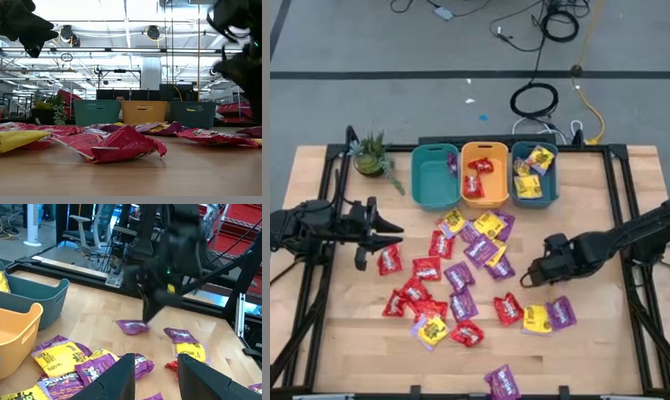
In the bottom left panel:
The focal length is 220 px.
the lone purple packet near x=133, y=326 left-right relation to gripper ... Left.
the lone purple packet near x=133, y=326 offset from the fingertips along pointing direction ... 42.5 cm.
